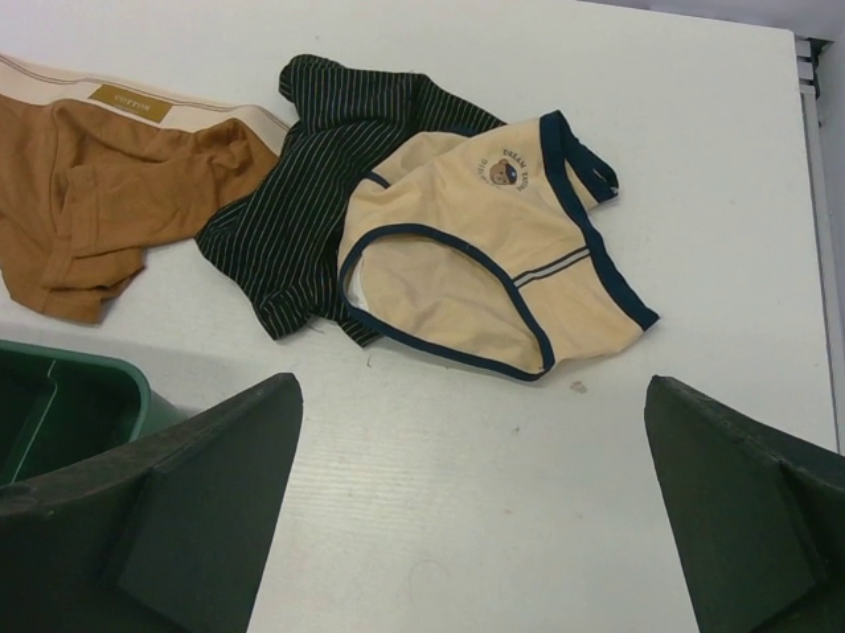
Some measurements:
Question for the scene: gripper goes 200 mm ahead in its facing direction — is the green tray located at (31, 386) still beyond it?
Nope.
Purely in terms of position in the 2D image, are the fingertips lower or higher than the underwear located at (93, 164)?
In the 2D image, the fingertips appear lower than the underwear located at (93, 164).
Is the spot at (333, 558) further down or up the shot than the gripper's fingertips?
The spot at (333, 558) is further down in the shot.
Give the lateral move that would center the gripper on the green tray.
It comes to 293 mm to the left.
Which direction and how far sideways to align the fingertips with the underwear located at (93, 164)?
It comes to 302 mm to the left.
